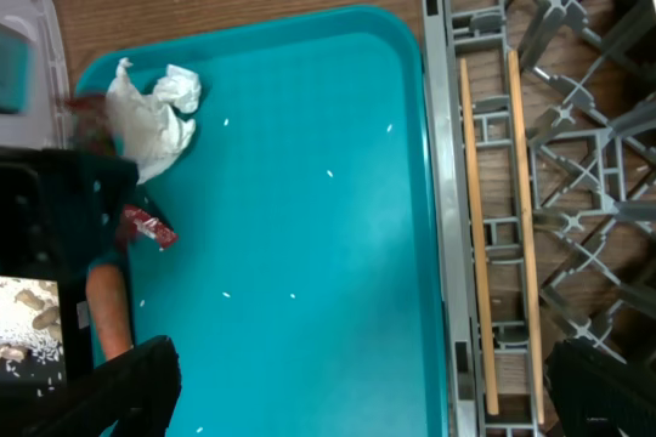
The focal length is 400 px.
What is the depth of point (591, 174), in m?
0.256
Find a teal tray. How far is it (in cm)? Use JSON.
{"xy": [293, 194], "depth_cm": 31.1}
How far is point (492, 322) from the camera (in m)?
0.276
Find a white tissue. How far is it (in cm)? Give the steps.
Pixel: (156, 134)
Edges: (110, 118), (194, 129)
Size in the image = √((194 − 110)² + (129 − 118)²) = 85 px
Real size ≈ 6.2 cm
Distance from the camera = focal length × real size / size in the image = 400 × 6.2 / 85 = 29.2 cm
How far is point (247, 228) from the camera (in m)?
0.320
